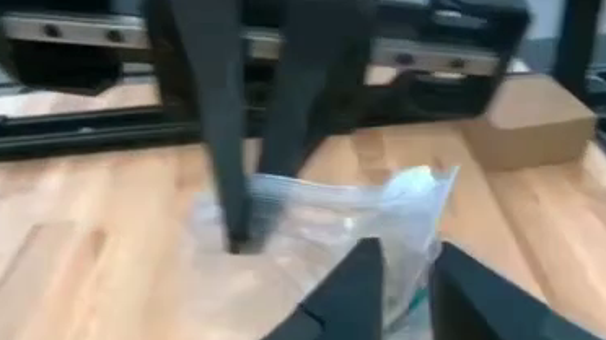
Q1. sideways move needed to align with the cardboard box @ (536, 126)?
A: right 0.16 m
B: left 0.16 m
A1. A

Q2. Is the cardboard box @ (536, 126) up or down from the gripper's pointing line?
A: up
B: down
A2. B

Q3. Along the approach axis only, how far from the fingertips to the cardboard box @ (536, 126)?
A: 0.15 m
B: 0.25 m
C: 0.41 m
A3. C

